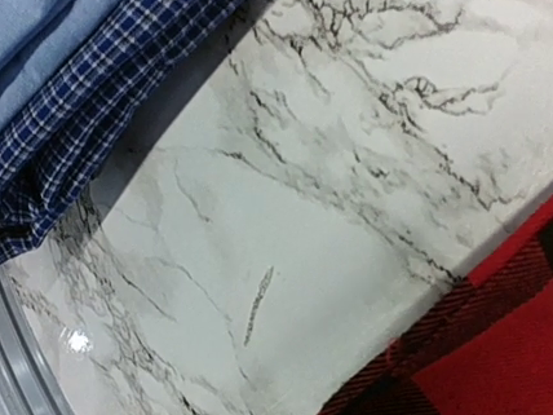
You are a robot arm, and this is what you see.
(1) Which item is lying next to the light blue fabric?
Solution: The navy and white checked fabric
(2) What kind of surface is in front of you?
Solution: A white marble-patterned surface with dark veins
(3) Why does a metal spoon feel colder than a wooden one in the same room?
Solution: Metal conducts heat away from your hand faster than wood does.
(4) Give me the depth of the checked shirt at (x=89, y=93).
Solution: About 0.12m.
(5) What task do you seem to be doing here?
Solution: Handling or sorting clothes
